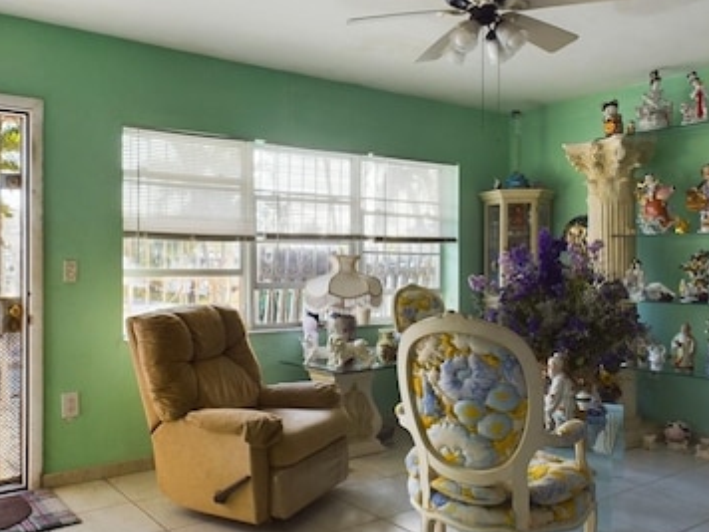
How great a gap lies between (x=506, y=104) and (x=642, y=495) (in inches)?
126

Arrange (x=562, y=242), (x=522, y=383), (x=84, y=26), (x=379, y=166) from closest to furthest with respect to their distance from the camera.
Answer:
(x=522, y=383) → (x=562, y=242) → (x=84, y=26) → (x=379, y=166)

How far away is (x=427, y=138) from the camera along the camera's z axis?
215 inches

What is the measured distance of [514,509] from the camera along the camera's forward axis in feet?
7.40

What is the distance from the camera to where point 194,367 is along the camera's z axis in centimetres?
346

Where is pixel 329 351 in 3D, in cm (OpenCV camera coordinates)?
(-17, 54, 435)

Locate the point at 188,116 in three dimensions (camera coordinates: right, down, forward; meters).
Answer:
(-1.03, -0.92, 4.09)

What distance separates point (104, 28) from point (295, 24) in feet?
3.50

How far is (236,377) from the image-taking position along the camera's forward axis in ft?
11.8

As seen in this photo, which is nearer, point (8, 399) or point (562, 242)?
point (562, 242)

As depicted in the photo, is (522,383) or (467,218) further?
(467,218)

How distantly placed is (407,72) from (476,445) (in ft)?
10.2

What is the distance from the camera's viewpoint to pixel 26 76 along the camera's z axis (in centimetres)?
347

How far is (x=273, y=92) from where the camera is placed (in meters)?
4.52

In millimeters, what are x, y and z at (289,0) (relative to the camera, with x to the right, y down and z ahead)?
(-325, -1315, 3311)

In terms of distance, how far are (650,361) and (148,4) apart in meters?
3.82

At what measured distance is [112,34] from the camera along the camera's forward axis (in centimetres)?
374

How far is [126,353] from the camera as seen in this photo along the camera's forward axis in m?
3.86

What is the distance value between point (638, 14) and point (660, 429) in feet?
9.29

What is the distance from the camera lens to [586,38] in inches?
160

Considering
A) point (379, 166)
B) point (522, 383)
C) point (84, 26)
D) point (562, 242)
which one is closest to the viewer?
point (522, 383)

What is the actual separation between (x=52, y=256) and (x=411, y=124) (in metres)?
2.93

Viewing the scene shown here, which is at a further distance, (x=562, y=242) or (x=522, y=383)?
(x=562, y=242)
